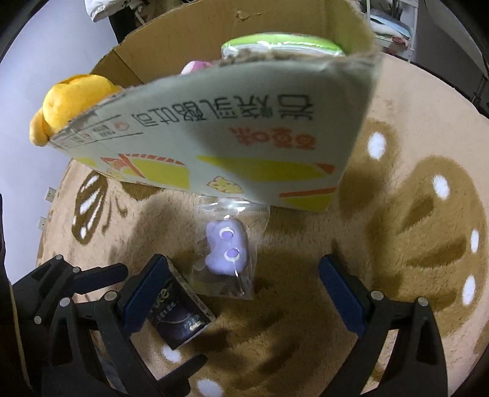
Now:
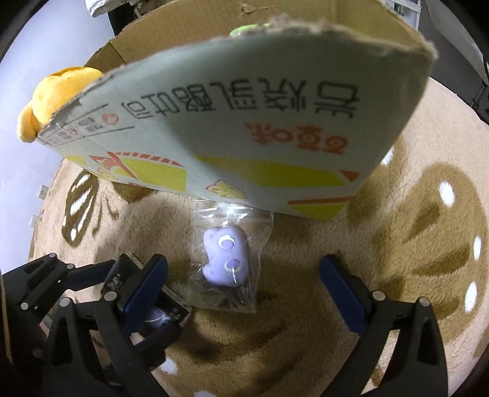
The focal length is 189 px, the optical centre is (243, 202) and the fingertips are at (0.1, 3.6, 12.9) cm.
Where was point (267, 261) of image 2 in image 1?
[264, 251]
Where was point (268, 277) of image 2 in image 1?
[264, 266]
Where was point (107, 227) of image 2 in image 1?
[116, 224]
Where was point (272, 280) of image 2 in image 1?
[269, 269]
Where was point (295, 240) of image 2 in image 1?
[289, 230]
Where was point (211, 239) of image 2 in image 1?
[212, 231]
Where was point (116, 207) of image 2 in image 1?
[125, 205]
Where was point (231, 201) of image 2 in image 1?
[230, 196]
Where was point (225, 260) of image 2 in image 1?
[225, 250]
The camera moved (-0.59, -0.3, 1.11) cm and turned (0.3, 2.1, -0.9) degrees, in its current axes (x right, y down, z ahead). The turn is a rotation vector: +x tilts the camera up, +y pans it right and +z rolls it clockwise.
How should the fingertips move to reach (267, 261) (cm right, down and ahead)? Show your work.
In image 1: (264, 251)
Lens distortion: small
Corrected for the turn = (264, 251) rotated by (-0.3, -2.1, 0.9) degrees = (256, 252)
Disparity in x = 256 − 267 = -11 px
Pixels from centre = 256 − 243 = 13 px
Depth = (focal length × move right − pixels from centre × move ahead) / disparity = (189 × (-0.59) − 13 × 1.11) / (-11) = (-111.51 − 14.43) / (-11) = -125.94 / (-11) = 11.4 cm
Right of the camera = (x − centre x) × depth / focal length = (267 − 243) × 11.4 / 189 = 1.4 cm
Down from the camera = (y − centre y) × depth / focal length = (261 − 202) × 11.4 / 189 = 3.6 cm
From the fingertips = (right, down, depth) − fingertips = (1.4, 3.6, 11.4) − (0.1, 3.6, 12.9) = (1.3, 0.0, -1.5) cm
Between the fingers? yes
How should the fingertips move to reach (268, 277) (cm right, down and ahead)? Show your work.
In image 1: (264, 266)
Lens distortion: small
Corrected for the turn = (264, 266) rotated by (-0.3, -2.1, 0.9) degrees = (256, 267)
Disparity in x = 256 − 268 = -12 px
Pixels from centre = 256 − 243 = 13 px
Depth = (focal length × move right − pixels from centre × move ahead) / disparity = (189 × (-0.59) − 13 × 1.11) / (-12) = (-111.51 − 14.43) / (-12) = -125.94 / (-12) = 10.5 cm
Right of the camera ≈ 1.5 cm
Down from the camera ≈ 4.4 cm
From the fingertips = (right, down, depth) − fingertips = (1.5, 4.4, 10.5) − (0.1, 3.6, 12.9) = (1.4, 0.8, -2.4) cm
Between the fingers? maybe
